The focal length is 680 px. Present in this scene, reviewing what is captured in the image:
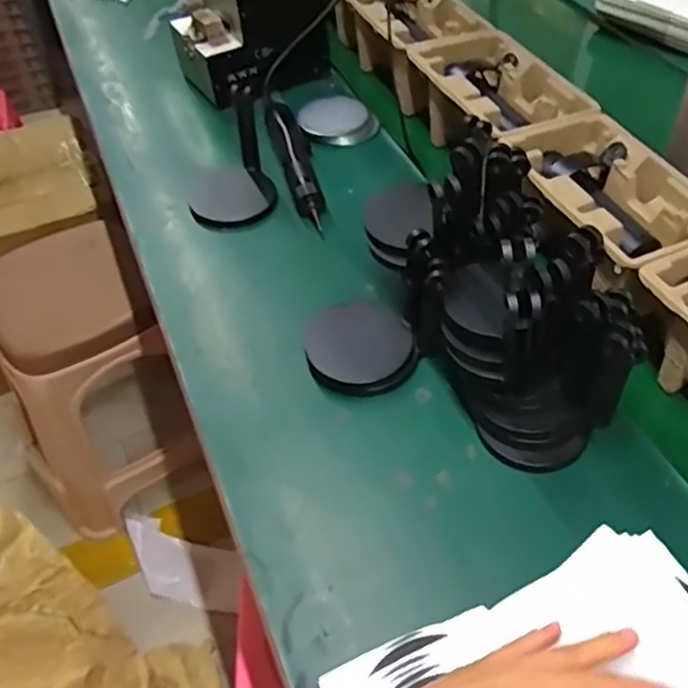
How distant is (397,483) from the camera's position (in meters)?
0.567

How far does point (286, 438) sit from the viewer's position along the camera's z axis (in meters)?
0.614

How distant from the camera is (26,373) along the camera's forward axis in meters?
1.076

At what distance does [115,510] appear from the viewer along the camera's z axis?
1.325 meters

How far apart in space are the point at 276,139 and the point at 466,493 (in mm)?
523

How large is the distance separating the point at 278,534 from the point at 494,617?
8.34 inches

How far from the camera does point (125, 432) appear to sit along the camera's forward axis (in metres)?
1.555

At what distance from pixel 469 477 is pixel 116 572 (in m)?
1.003

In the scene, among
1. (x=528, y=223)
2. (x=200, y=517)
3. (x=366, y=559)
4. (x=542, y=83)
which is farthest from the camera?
(x=200, y=517)

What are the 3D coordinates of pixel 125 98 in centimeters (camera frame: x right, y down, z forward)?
(-30.4, -34.7, 98.8)

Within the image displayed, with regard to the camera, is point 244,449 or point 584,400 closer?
point 584,400

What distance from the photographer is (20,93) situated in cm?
231.0

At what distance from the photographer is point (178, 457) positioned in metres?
1.296

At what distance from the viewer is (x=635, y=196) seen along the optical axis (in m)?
0.684

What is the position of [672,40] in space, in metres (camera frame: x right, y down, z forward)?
(0.526, -0.487, 1.017)

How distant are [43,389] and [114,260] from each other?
23.2 centimetres

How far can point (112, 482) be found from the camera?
1276mm

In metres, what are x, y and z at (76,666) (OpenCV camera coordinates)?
(-0.271, 0.330, 0.757)

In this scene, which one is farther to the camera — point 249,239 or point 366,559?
point 249,239

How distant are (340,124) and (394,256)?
1.096ft

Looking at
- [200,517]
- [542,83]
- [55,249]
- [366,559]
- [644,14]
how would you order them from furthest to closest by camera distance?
[200,517]
[55,249]
[644,14]
[542,83]
[366,559]

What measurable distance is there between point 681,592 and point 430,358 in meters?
0.305
